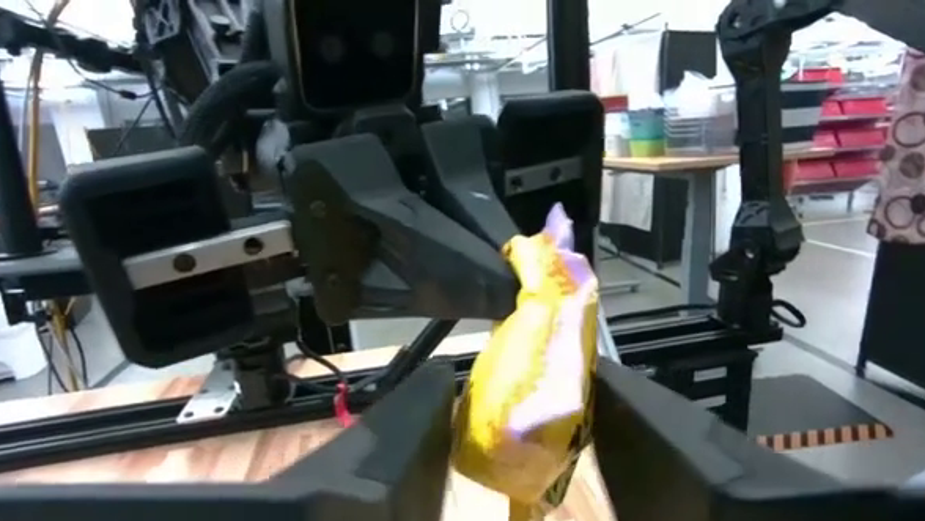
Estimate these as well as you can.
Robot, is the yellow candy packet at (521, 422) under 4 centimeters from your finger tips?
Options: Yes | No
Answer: Yes
